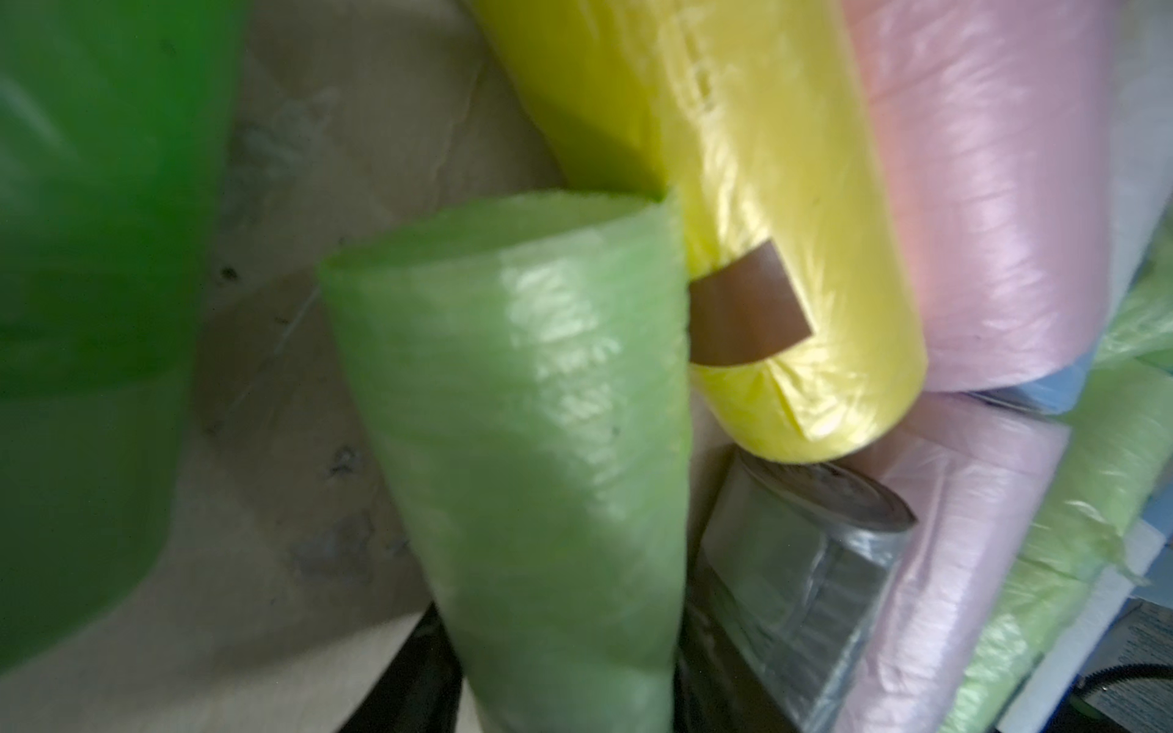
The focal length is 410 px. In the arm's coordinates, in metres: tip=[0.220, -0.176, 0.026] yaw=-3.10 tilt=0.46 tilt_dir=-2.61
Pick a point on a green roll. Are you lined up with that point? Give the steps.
Green roll: at (83, 212)
Where the gripper would land: (567, 587)
Offset right in the picture ≈ -0.054 m
Offset up in the picture ≈ 0.076 m
Picture right, in the arm's axes = (cos(yaw), sin(yaw)) = (cos(-3.10), sin(-3.10)) = (-0.999, -0.042)
Picture up, in the arm's axes = (-sin(yaw), cos(yaw)) = (0.042, -0.999)
Move = offset right × picture right + offset up × picture up = -0.054 × (-0.999, -0.042) + 0.076 × (0.042, -0.999) = (0.057, -0.074) m
Target = tip + move = (0.220, -0.176) + (0.057, -0.074) = (0.277, -0.250) m
Distance to move = √(0.057² + (-0.074)²) = 0.093 m
Lined up (within 0.02 m)? 0.093 ≥ 0.02, so no
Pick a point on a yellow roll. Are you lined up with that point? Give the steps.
Yellow roll: at (698, 98)
Where the gripper would land: (567, 587)
Offset right in the picture ≈ 0.007 m
Offset up in the picture ≈ 0.089 m
Picture right, in the arm's axes = (cos(yaw), sin(yaw)) = (cos(-3.10), sin(-3.10)) = (-0.999, -0.042)
Picture up, in the arm's axes = (-sin(yaw), cos(yaw)) = (0.042, -0.999)
Move = offset right × picture right + offset up × picture up = 0.007 × (-0.999, -0.042) + 0.089 × (0.042, -0.999) = (-0.003, -0.089) m
Target = tip + move = (0.220, -0.176) + (-0.003, -0.089) = (0.217, -0.265) m
Distance to move = √((-0.003)² + (-0.089)²) = 0.089 m
Lined up (within 0.02 m)? 0.089 ≥ 0.02, so no
